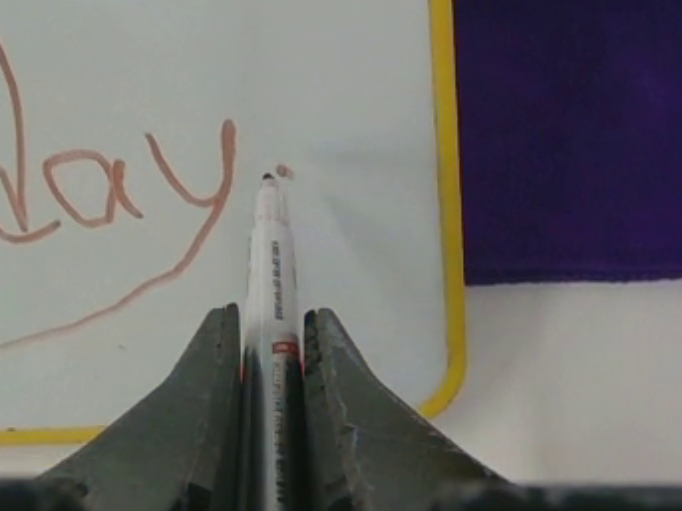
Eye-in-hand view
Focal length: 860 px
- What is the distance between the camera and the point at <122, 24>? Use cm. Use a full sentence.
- The distance from the camera to the point at <122, 24> is 22.1 cm.
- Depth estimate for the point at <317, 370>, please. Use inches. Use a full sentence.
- The camera sees the point at <317, 370> at a depth of 4.5 in.
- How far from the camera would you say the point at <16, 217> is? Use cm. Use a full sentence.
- Relative to the camera, the point at <16, 217> sits at a depth of 25.0 cm.
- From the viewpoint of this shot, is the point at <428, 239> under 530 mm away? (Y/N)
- Y
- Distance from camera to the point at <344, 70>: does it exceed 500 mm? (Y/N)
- N
